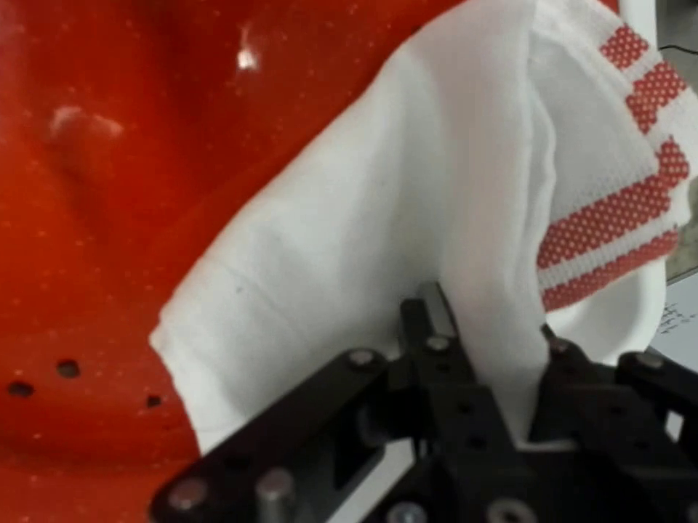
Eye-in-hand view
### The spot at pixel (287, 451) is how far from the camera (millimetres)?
91 mm, roughly.

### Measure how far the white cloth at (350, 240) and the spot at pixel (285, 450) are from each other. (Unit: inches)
Just about 2.9 in.

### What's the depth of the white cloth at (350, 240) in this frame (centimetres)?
I'd estimate 15.3 cm.

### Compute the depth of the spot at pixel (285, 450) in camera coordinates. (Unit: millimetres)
About 91 mm from the camera.

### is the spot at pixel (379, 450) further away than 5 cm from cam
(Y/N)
Y.

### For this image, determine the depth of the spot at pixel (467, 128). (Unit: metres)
About 0.142 m from the camera.

